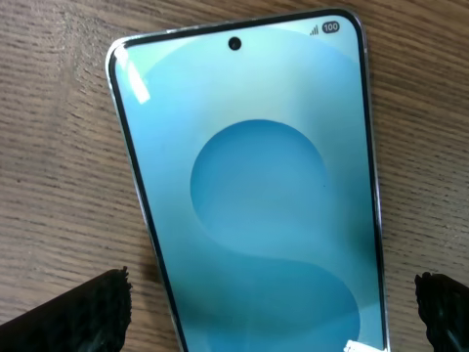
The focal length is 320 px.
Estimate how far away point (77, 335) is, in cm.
8.1
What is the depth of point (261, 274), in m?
0.103
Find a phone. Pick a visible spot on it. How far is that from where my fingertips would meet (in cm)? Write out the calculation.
Where the fingertips would meet: at (277, 289), depth ≈ 9.5 cm
Phone: at (242, 93), depth ≈ 8.9 cm
Forward = object depth - fingertip depth = 8.9 - 9.5 = -0.6 cm
Right of the fingertips ≈ -1.0 cm
Down from the fingertips ≈ -5.7 cm
Total distance = √(forward² + right² + down²) = √((-0.6)² + (-1.0)² + (-5.7)²) = 5.8 cm
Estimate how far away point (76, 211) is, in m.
0.098
